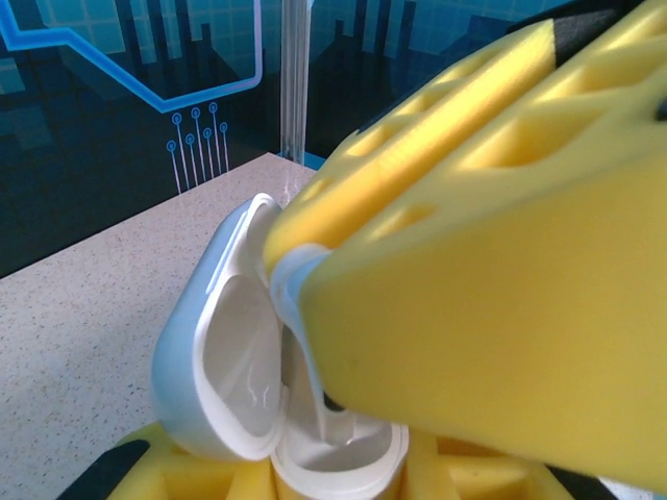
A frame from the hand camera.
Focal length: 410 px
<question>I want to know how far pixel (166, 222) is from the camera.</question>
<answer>That's 24.4 in.</answer>
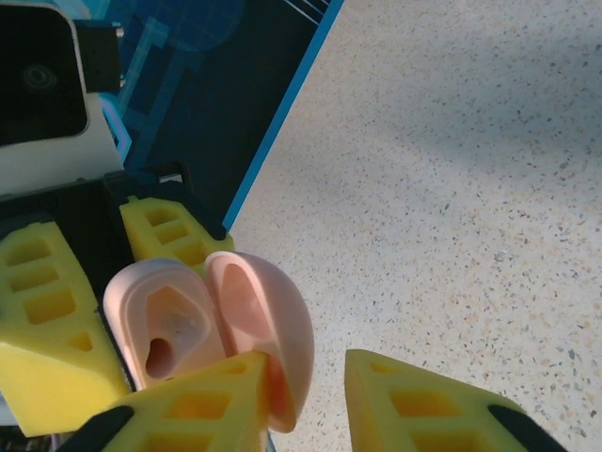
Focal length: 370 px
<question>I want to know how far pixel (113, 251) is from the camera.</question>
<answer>That's 5.7 in.</answer>
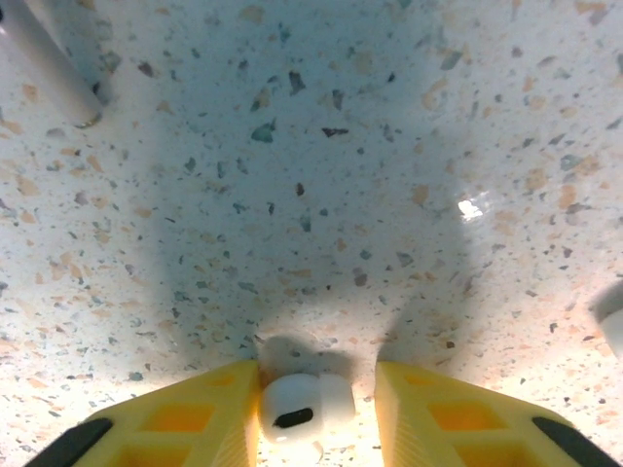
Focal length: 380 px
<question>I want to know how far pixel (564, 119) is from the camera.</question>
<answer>That's 2.4 in.</answer>
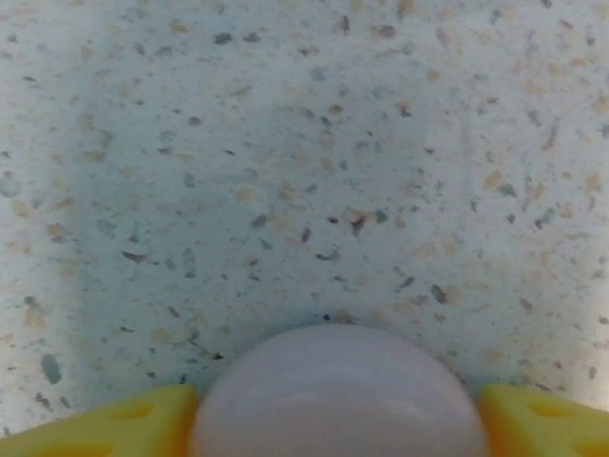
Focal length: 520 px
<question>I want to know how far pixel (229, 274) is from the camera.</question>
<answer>That's 3.6 in.</answer>
